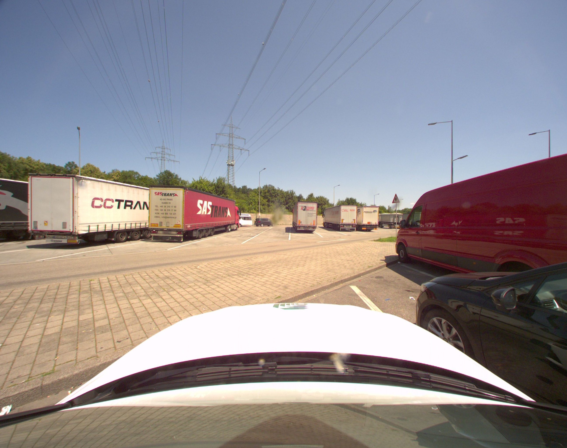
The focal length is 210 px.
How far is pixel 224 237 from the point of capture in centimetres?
2024

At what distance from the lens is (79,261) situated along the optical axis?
28.1ft

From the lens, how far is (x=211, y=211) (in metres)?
20.1

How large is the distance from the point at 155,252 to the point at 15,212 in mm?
11404

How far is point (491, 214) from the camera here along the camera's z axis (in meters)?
4.23

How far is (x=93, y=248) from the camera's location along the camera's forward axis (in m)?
12.2

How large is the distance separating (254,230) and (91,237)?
65.0 ft

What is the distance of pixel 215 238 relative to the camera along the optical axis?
61.3ft

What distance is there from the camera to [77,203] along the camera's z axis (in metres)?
11.5

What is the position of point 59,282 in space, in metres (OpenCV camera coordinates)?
(-5.23, 1.35, 4.88)

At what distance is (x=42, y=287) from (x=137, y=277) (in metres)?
1.66

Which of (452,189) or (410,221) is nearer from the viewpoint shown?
(452,189)

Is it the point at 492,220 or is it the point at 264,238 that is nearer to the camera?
the point at 492,220

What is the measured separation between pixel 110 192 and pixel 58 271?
342 inches

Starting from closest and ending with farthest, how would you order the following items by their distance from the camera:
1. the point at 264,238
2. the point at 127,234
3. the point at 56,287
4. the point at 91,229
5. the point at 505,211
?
the point at 505,211 < the point at 56,287 < the point at 91,229 < the point at 127,234 < the point at 264,238

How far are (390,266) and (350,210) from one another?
25.5m

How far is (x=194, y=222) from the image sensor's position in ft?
54.7

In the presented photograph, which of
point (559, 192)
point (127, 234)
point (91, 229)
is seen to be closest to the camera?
point (559, 192)

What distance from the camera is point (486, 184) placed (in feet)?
14.5

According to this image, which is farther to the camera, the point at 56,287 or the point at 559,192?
the point at 56,287

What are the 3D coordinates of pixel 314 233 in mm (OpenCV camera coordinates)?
(3503, 1349, 27121)

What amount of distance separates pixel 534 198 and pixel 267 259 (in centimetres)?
673

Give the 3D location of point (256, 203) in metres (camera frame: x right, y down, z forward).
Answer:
(-7.55, -4.57, 51.54)
